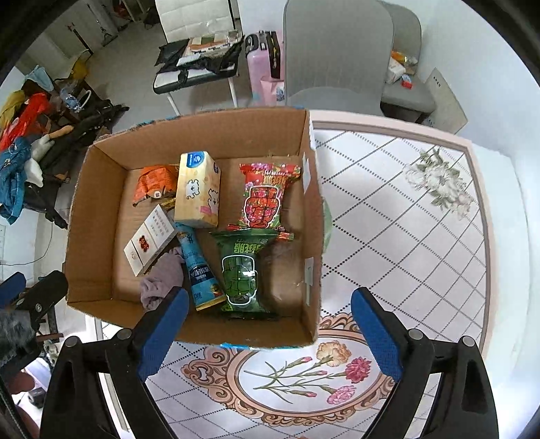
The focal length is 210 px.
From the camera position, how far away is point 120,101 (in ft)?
4.649

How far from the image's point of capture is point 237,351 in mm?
271

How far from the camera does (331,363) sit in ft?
0.846

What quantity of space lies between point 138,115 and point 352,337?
6.178ft

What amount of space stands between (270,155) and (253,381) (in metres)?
0.356

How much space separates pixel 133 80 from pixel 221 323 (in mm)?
2393

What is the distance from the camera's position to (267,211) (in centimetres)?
27.6

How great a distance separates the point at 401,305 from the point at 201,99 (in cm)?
157.9

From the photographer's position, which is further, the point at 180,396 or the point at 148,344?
the point at 180,396

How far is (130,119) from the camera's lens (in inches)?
52.26

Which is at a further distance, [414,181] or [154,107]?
[154,107]

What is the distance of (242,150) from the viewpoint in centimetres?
31.4

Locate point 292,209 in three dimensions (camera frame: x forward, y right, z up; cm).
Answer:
(30.7, 3.2, 1.4)

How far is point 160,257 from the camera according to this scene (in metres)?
0.274

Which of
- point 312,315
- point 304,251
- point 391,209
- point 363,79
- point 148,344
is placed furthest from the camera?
point 363,79

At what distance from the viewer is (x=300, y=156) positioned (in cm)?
30.9

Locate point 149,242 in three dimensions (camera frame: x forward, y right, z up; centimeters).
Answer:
(28.0, -17.8, -3.2)

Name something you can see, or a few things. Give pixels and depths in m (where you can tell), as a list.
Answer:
- red packet [265, 199]: 0.282 m
- grey chair [336, 50]
- green packet [241, 272]: 0.237 m
- blue tube [200, 272]: 0.267 m
- cardboard box [97, 216]: 0.272 m
- table [392, 220]: 0.305 m
